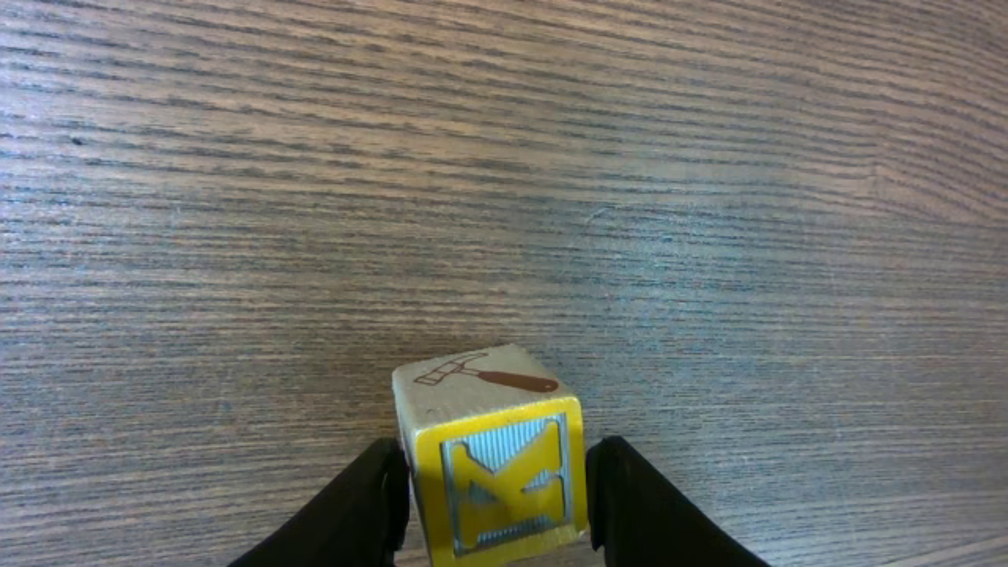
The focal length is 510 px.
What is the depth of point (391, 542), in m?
0.085
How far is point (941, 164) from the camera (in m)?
0.148
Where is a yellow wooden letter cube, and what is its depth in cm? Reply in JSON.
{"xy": [489, 410], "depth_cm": 8.4}
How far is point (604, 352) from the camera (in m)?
0.126
